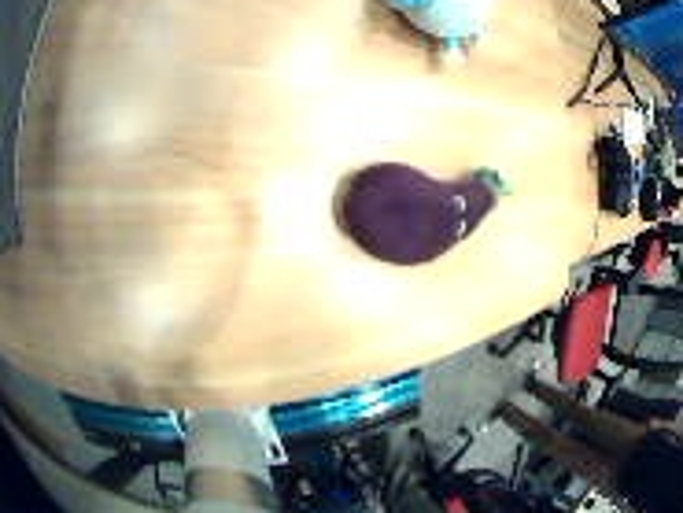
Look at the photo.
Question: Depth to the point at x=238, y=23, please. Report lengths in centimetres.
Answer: 19.7 cm.

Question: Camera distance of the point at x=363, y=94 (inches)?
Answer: 9.5 in.

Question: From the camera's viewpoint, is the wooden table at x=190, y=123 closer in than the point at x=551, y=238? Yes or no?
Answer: Yes.

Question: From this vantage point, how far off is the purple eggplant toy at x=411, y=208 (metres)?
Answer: 0.207 m.

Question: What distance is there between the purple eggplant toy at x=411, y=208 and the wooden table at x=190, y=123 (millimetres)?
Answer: 201 mm.

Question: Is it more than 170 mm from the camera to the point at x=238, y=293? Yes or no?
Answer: Yes.

